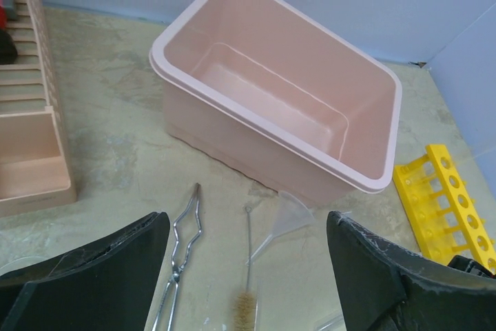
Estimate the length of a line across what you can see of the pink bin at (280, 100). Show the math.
Real size ~ 28.6 cm
Edges: (162, 33), (393, 157)
Size in pixels = sqrt((393 - 162)**2 + (157 - 33)**2) = 262 px
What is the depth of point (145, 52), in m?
0.460
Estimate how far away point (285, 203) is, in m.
0.431
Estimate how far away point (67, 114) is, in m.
0.373
